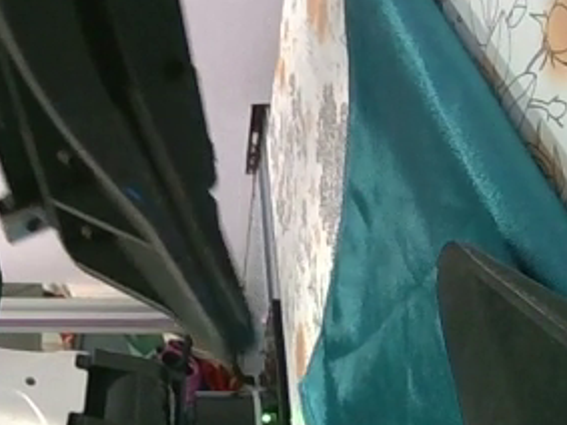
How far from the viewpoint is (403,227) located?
26.0cm

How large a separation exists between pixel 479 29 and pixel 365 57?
0.211 feet

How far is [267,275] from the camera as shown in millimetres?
675

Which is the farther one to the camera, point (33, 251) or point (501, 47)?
point (33, 251)

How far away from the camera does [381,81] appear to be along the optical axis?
24.5cm

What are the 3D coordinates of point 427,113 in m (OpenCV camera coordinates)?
(0.036, -0.025, 0.201)

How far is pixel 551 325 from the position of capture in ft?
0.34

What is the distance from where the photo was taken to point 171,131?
225mm

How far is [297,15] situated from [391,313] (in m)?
0.30

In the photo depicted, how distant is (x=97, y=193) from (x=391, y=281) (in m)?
0.10

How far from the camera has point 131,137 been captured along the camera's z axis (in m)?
0.22

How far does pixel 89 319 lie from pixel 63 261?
0.07m

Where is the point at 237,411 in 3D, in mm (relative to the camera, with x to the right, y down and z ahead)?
(-33, 137, 552)

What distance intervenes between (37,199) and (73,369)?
29.0 centimetres

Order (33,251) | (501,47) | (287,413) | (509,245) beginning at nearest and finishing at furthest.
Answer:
(509,245)
(501,47)
(287,413)
(33,251)

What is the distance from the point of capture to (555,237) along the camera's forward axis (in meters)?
0.15

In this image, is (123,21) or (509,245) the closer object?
(509,245)

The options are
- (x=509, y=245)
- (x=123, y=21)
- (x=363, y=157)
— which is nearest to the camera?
(x=509, y=245)

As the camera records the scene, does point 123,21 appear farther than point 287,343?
No

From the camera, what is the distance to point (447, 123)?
0.19 meters

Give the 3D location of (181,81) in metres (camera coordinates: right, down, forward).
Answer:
(-0.030, -0.039, 0.230)

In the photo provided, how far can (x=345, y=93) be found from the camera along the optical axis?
36.7 cm

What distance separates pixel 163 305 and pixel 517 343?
0.471 feet
